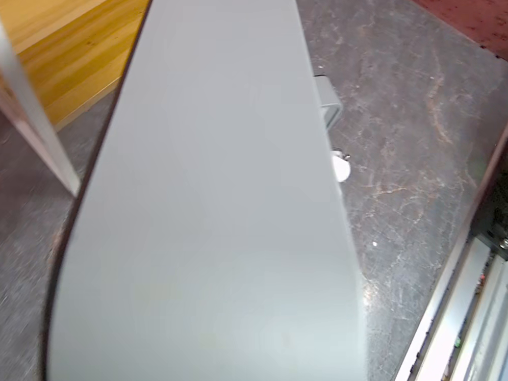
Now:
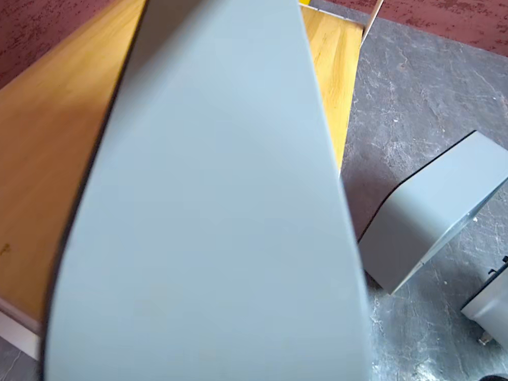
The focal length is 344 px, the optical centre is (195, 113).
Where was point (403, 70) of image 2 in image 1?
[361, 30]
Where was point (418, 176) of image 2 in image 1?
hidden
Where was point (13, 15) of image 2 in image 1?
out of view
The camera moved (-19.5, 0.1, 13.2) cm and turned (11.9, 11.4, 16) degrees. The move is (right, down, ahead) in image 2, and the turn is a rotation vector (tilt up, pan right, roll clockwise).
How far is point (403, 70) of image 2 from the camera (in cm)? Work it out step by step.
Same point in image 1: (361, 30)
Lens distortion: small, but non-square pixels can throw off triangulation
Estimated depth ≈ 55.0 cm
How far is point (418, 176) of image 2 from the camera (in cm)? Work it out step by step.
Same point in image 1: hidden, so can't triangulate
Estimated depth ≈ 27.3 cm
